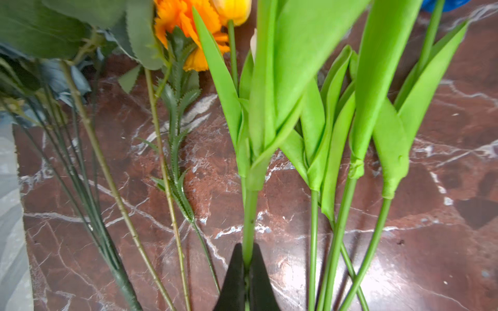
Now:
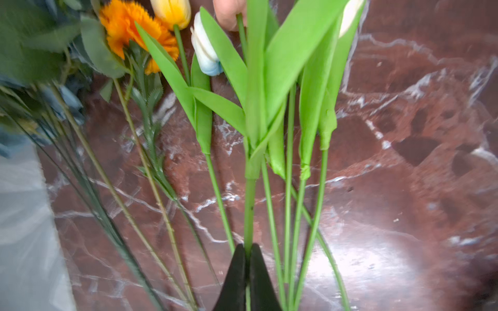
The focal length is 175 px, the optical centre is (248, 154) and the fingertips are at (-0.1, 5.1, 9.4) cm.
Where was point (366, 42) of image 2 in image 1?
[446, 88]
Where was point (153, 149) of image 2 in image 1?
[176, 159]
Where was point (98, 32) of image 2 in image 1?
[147, 10]
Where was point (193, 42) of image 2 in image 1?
[252, 43]
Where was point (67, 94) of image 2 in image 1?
[75, 73]
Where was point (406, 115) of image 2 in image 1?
[474, 174]
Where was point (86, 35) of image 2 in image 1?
[132, 11]
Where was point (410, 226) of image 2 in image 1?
[458, 291]
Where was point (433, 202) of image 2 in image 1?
[486, 270]
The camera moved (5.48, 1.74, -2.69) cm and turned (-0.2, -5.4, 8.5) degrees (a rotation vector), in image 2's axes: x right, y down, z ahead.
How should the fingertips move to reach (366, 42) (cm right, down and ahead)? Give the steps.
Same point in image 1: (446, 88)
Lens distortion: small
Corrected for the turn = (446, 88) rotated by (0.2, 5.4, -8.5) degrees = (474, 46)
Disparity in x = 474 - 366 = 108 px
Pixels from centre = 474 - 248 = 226 px
Depth = (focal length * move right - pixels from centre * move ahead) / disparity = (175 * 5.48 - 226 * (-2.69)) / 108 = (959 - (-607.94)) / 108 = 1566.94 / 108 = 14.5 cm
Right of the camera ~ 9.9 cm
Down from the camera ~ -8.8 cm
From the fingertips = (right, down, depth) - fingertips = (9.9, -8.8, 14.5) - (-0.1, 5.1, 9.4) = (10.0, -13.9, 5.1) cm
Between the fingers? no
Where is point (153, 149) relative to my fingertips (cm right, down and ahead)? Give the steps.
Same point in image 1: (176, 159)
Lens distortion: small
Corrected for the turn = (176, 159) rotated by (0.2, 5.4, -8.5) degrees = (196, 167)
Disparity in x = 196 - 153 = 43 px
Pixels from centre = 196 - 248 = -52 px
Depth = (focal length * move right - pixels from centre * move ahead) / disparity = (175 * 5.48 - (-52) * (-2.69)) / 43 = (959 - 139.88) / 43 = 819.12 / 43 = 19.0 cm
Right of the camera = (x - centre x) * depth / focal length = (153 - 248) * 19.0 / 175 = -10.3 cm
Down from the camera = (y - centre y) * depth / focal length = (149 - 154) * 19.0 / 175 = -0.5 cm
From the fingertips = (right, down, depth) - fingertips = (-10.3, -0.5, 19.0) - (-0.1, 5.1, 9.4) = (-10.2, -5.6, 9.6) cm
Between the fingers? no
